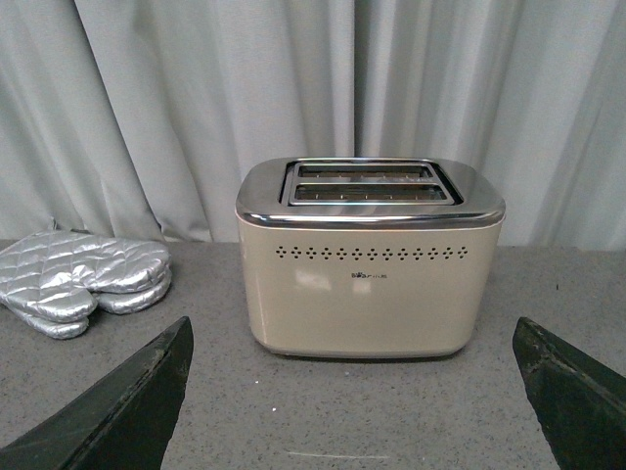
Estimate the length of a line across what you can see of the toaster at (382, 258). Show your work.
True size ≈ 22.9 cm
Endpoints: (242, 258), (491, 258)
Apparent size = 491 − 242 = 249 px
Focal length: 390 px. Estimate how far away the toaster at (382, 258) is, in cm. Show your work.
Depth = focal length × true size / apparent size = 390 × 22.9 / 249 = 35.9 cm
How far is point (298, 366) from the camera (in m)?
0.42
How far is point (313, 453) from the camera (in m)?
0.34
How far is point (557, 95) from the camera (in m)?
0.52
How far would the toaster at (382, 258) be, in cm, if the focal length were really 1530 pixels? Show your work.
Depth = focal length × true size / apparent size = 1530 × 22.9 / 249 = 140.7 cm
